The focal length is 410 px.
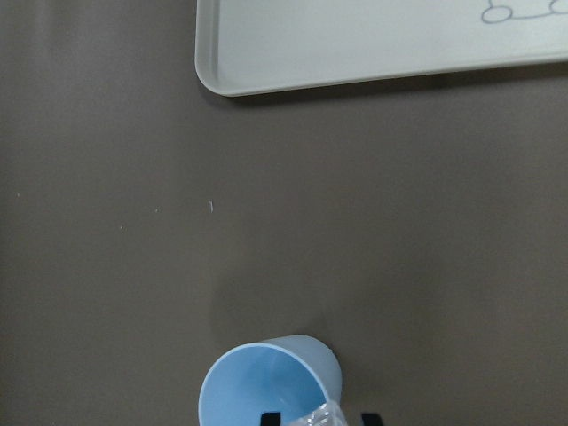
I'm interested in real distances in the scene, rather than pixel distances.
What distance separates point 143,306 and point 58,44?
273 mm

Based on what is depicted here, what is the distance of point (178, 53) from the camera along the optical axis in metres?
0.358

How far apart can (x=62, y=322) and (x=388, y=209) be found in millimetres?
301

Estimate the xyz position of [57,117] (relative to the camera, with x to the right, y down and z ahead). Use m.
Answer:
(-0.219, -0.091, 0.394)

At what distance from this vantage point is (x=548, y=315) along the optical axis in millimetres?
254

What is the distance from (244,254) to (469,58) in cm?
21.4

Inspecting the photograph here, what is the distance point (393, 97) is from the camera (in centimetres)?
29.7

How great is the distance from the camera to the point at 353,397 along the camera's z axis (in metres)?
0.284

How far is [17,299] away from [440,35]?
1.408ft

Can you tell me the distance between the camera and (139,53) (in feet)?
1.218

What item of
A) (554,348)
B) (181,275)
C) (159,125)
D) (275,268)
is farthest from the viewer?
(159,125)

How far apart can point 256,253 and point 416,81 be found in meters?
0.173

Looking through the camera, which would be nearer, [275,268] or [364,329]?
[364,329]

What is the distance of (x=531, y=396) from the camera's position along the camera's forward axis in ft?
0.827

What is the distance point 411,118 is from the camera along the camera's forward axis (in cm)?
29.1

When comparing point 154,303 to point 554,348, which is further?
point 154,303

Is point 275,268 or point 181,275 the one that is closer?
point 275,268

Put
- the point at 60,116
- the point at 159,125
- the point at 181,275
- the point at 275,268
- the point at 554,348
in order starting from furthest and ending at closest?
the point at 60,116, the point at 159,125, the point at 181,275, the point at 275,268, the point at 554,348

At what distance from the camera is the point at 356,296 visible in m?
0.291

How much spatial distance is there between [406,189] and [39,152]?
343 millimetres

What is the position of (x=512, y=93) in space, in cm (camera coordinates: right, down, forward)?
(15.1, -7.9, 27.3)

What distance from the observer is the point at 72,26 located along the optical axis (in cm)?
40.0

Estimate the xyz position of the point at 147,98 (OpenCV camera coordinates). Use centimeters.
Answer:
(-12.2, -10.0, 36.3)
